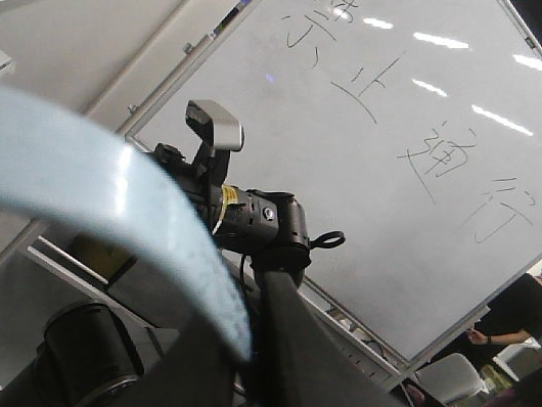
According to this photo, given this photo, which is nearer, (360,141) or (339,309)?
(360,141)

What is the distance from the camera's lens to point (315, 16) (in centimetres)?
116.3

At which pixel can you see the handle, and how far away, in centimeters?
(90, 181), 6.0 centimeters

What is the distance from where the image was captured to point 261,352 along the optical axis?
10.6 centimetres

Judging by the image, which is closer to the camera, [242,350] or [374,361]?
[242,350]

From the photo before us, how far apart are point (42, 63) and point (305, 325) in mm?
1541

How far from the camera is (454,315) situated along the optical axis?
1577 millimetres

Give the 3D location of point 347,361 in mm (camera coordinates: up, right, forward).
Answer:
(-25, 12, 83)

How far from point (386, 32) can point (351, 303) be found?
765mm

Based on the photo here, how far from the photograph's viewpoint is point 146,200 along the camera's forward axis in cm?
6.9

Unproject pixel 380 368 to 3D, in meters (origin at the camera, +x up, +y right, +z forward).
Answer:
(-0.508, 0.337, 1.600)

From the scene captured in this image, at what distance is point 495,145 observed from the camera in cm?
137.0

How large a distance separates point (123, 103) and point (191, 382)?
151.9cm

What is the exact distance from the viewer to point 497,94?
131.3cm

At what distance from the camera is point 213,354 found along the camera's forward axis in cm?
8.1

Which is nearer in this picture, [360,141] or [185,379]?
[185,379]

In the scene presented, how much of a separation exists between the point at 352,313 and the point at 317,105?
0.639 meters

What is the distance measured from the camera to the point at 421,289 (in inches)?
59.91
